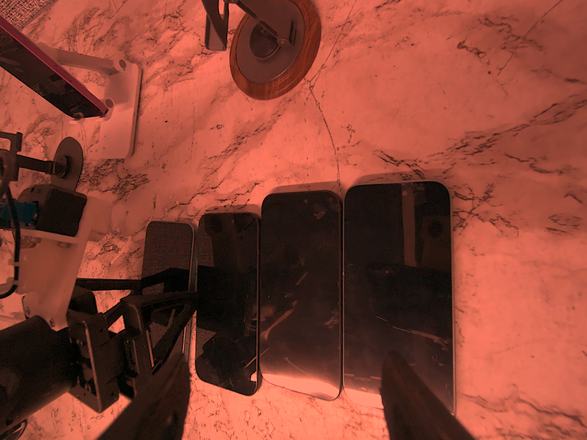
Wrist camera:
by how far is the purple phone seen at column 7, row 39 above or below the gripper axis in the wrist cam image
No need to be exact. up 100 mm
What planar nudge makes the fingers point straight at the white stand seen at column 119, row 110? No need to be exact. left 199 mm; up 31 mm
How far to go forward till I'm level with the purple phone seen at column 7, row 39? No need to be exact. 222 mm
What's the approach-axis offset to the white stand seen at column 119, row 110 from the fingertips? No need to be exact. 308 mm
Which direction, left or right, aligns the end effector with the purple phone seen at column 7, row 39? left
